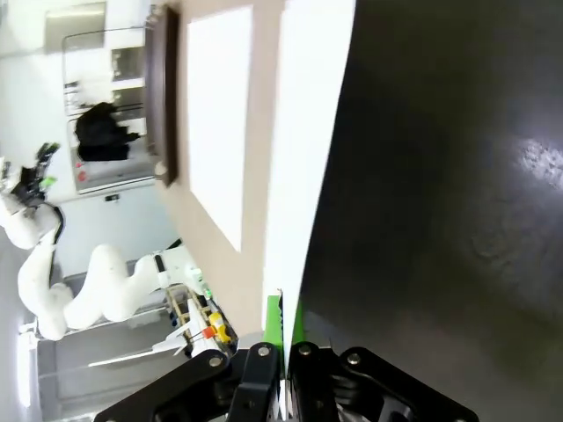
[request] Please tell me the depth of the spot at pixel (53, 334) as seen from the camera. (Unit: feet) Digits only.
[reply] 2.7
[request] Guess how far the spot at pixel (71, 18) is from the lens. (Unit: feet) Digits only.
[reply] 8.3
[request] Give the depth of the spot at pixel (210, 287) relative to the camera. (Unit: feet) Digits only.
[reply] 2.0
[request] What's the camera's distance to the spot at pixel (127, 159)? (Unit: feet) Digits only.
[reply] 12.8
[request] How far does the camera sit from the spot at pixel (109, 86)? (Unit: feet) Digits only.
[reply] 10.8
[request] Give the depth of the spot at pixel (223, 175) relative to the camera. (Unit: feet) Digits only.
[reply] 1.3
